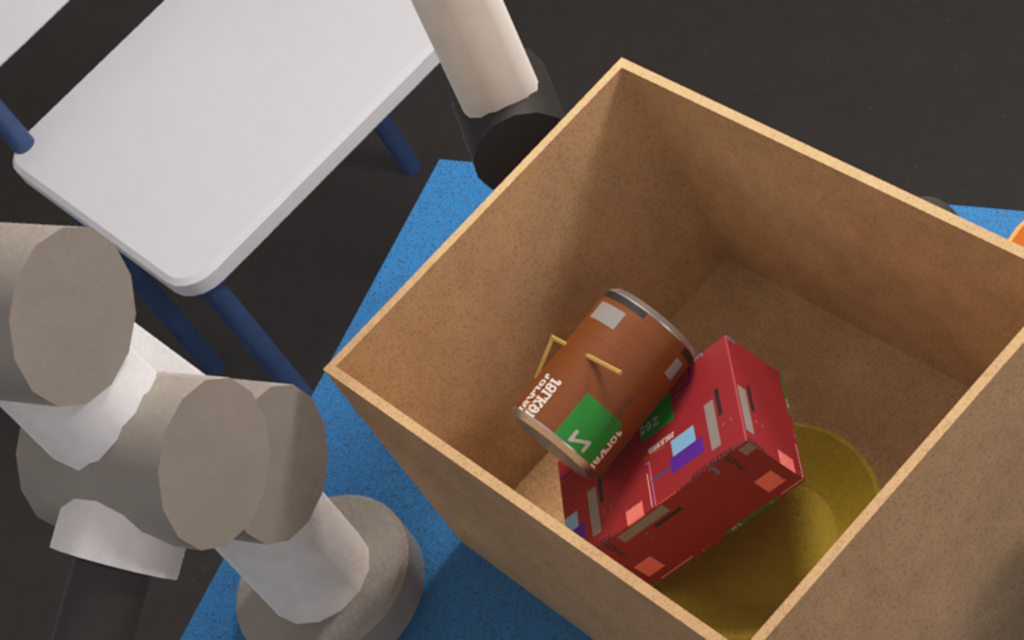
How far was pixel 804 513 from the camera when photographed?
1562mm

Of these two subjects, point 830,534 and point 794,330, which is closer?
point 830,534

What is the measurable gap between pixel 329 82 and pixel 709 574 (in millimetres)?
1129

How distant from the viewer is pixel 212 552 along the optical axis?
2.84 meters

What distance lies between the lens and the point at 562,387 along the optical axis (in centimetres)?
149.9

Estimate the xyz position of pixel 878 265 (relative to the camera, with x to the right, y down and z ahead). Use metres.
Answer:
(0.242, -0.036, 1.519)

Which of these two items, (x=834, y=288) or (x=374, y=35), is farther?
(x=374, y=35)

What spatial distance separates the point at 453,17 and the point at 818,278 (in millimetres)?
317

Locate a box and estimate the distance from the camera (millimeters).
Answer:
(691,466), 1481 millimeters

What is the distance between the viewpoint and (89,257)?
4.461 feet

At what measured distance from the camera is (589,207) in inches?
63.68

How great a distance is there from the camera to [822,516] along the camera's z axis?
155.5 cm

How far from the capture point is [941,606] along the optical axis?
1.36 meters

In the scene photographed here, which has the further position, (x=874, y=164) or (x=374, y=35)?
(x=874, y=164)

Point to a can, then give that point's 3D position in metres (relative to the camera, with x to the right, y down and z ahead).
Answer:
(594, 395), at (0.053, 0.049, 1.494)

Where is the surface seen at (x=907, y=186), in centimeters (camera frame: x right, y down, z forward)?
(47.0, -15.9, 273.6)

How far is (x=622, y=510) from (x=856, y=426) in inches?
7.54

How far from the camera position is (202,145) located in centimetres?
257.5

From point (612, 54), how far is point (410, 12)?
57.9cm
